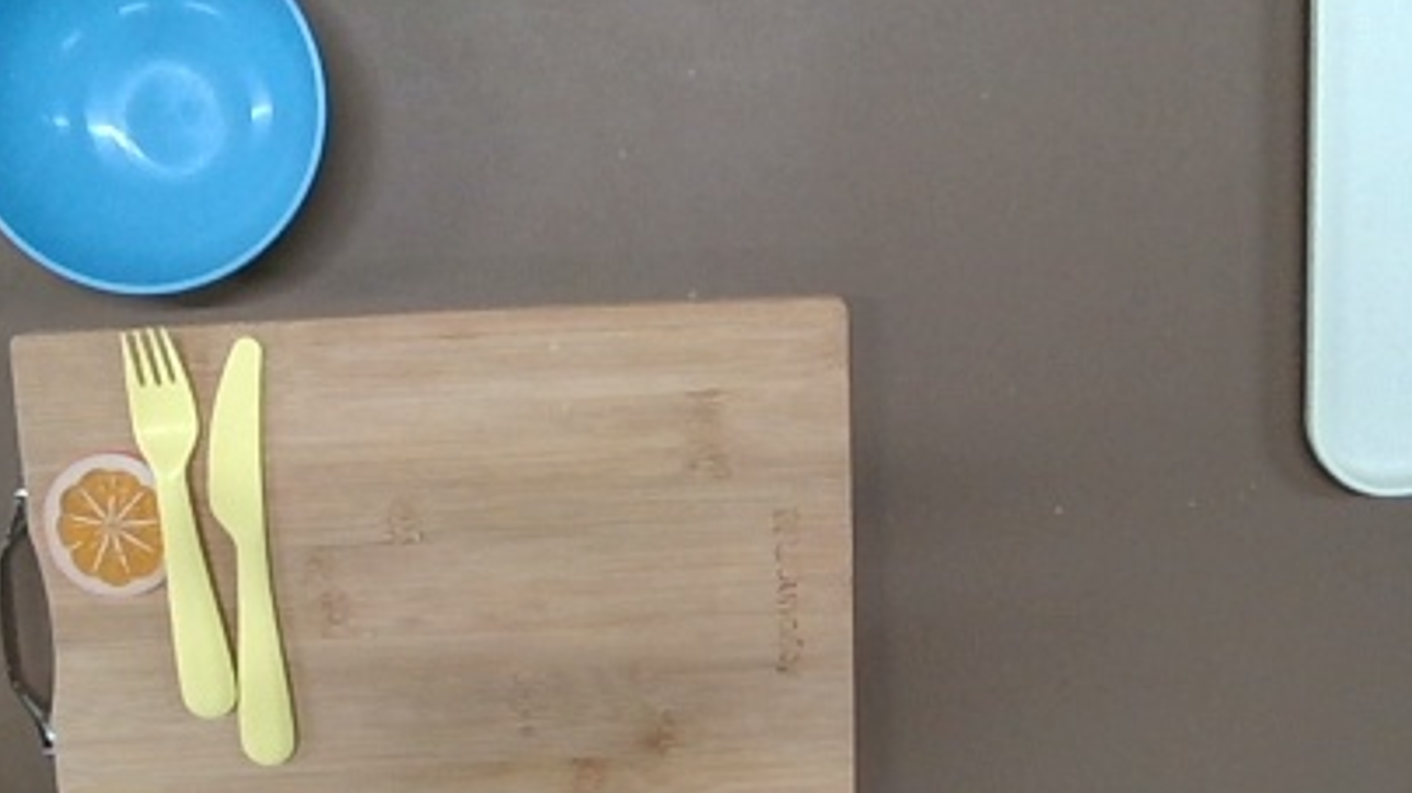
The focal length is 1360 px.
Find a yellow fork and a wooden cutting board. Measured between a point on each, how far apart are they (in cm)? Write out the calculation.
Yellow fork: at (166, 420), depth ≈ 53.2 cm
Wooden cutting board: at (560, 529), depth ≈ 54.4 cm
Offset in the image plane ≈ 16.1 cm
Depth offset = 54.4 - 53.2 = 1.2 cm
Distance = √(offset in the image plane² + depth offset²) = √(16.1² + 1.2²) = 16.1 cm
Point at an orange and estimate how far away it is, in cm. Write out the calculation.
Position in the image: (103, 518)
Edge pixels: (103, 455), (103, 592)
Apparent size = 592 - 455 = 137 px
Actual size ≈ 5.5 cm
Depth = focal length × actual size / apparent size = 1360 × 5.5 / 137 = 54.6 cm
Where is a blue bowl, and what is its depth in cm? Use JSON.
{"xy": [134, 89], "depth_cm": 51.8}
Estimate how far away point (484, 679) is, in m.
0.55
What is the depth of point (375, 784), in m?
0.56
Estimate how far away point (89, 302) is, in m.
0.54
